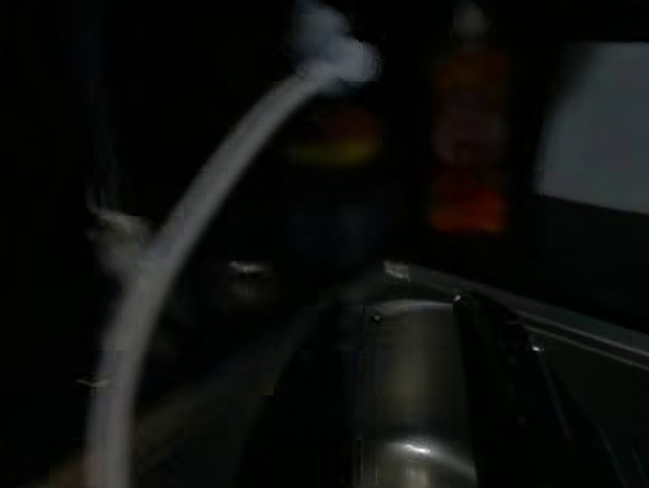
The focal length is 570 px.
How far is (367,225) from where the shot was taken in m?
0.620

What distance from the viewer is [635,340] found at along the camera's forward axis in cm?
47.4

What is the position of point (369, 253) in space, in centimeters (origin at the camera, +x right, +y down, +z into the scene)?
(5.0, 1.0, 63.1)

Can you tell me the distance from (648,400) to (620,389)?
0.079ft

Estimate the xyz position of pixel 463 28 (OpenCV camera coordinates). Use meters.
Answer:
(0.152, -0.236, 0.614)

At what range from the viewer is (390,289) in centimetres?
61.1

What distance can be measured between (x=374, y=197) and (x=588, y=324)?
0.810 ft

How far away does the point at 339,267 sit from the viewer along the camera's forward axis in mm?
621

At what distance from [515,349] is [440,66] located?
59.7 cm

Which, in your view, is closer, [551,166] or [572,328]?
[572,328]

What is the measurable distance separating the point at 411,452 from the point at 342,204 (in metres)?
0.274

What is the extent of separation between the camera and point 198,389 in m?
0.470

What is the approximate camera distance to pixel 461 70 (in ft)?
2.017

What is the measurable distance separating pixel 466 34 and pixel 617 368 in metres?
0.377

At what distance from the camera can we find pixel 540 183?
746 millimetres

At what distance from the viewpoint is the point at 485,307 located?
98 mm

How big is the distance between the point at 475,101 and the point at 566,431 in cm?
59.5

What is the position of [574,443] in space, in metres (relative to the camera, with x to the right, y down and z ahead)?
(0.029, 0.023, 0.065)

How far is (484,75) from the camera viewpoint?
23.86 inches
